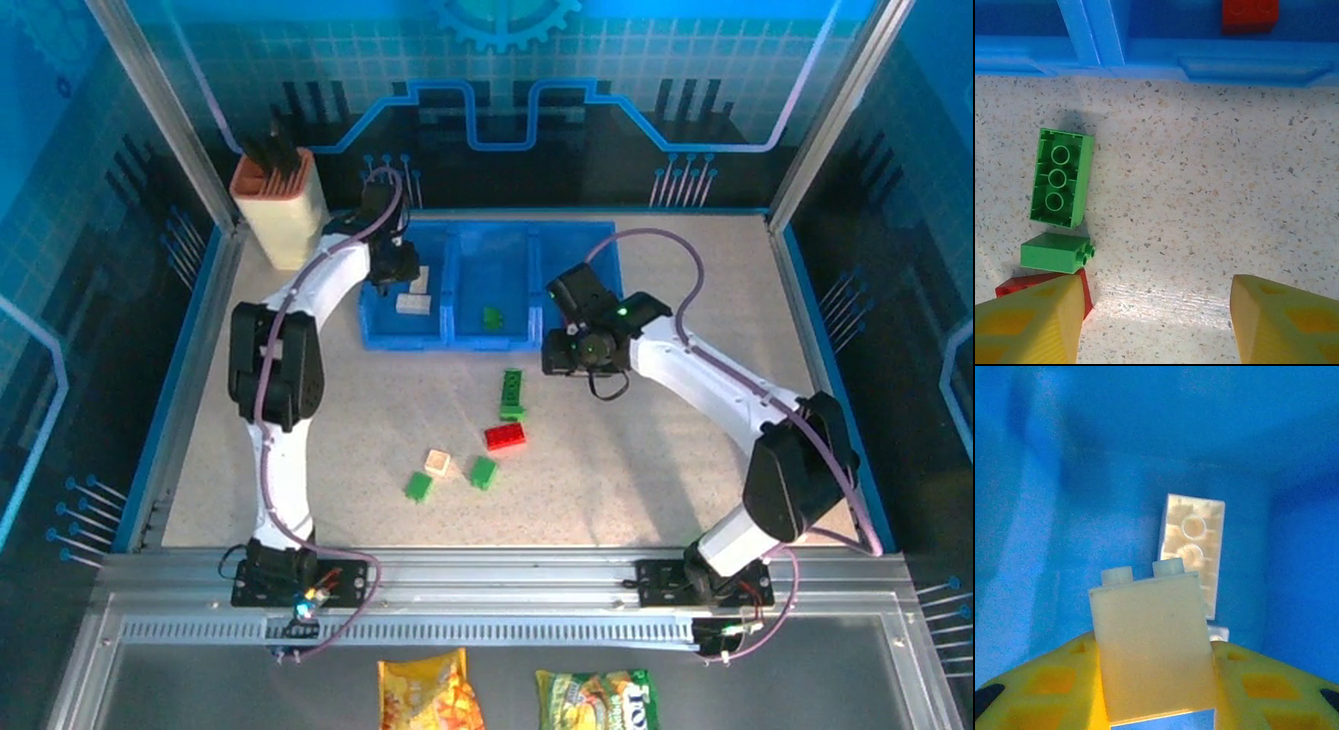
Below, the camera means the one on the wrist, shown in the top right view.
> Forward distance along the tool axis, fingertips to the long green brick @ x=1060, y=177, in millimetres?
About 126 mm.
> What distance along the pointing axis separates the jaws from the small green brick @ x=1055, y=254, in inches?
About 3.6 in.
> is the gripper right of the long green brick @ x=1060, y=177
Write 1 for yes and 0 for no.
1
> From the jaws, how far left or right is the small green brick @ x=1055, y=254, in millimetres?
Left 64 mm.
